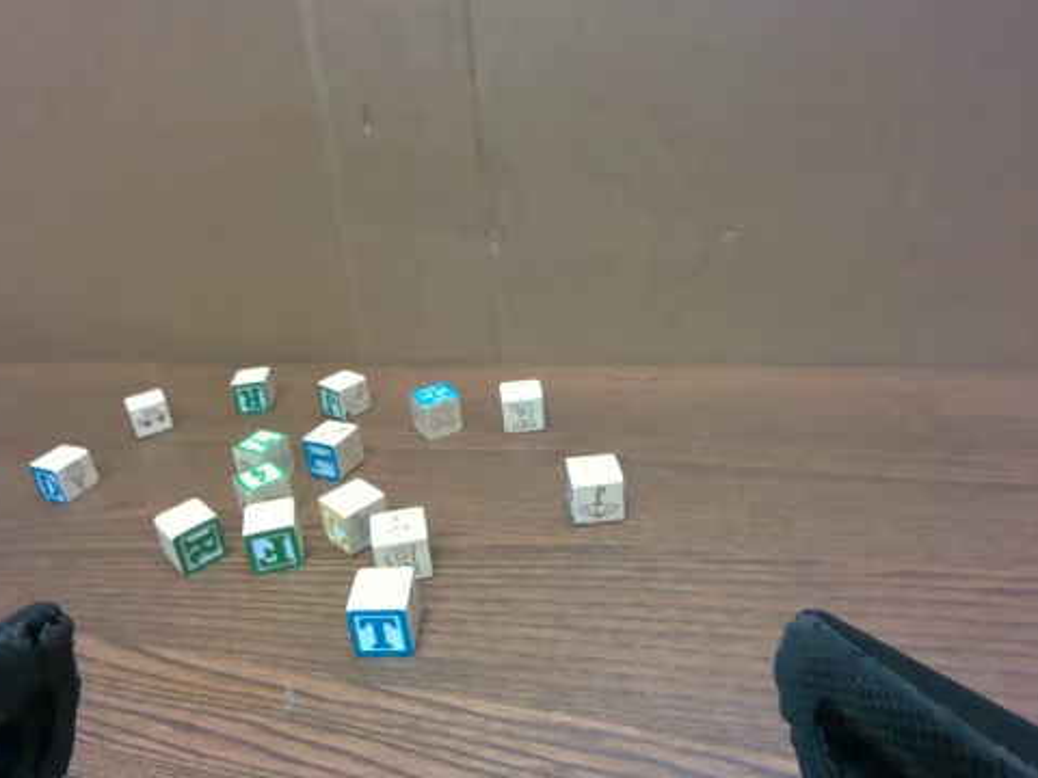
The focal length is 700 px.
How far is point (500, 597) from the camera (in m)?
0.369
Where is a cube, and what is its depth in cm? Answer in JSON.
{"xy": [379, 612], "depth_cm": 33.1}
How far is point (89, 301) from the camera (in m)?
0.789
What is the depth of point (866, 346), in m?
0.544
